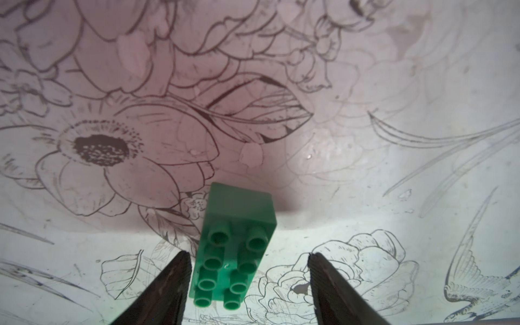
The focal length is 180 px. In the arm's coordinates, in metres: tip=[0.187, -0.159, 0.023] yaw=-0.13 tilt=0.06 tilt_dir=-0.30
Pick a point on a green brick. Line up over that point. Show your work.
Green brick: pixel (239, 226)
Spot straight below the gripper: (252, 262)
Gap right in the picture ≈ -0.006 m
Gap up in the picture ≈ 0.028 m
Picture right, in the arm's axes = (cos(yaw), sin(yaw)) = (cos(-0.13), sin(-0.13)) = (0.992, -0.130)
Picture up, in the arm's axes = (-sin(yaw), cos(yaw)) = (0.130, 0.992)
Move = gap right × picture right + gap up × picture up = -0.006 × (0.992, -0.130) + 0.028 × (0.130, 0.992) = (-0.002, 0.029) m
Goal = tip + move = (0.187, -0.159) + (-0.002, 0.029) = (0.185, -0.130) m
Length of the move = √((-0.002)² + 0.029²) = 0.029 m
Lined up to begin with (within 0.02 m)? 0.029 ≥ 0.02, so no
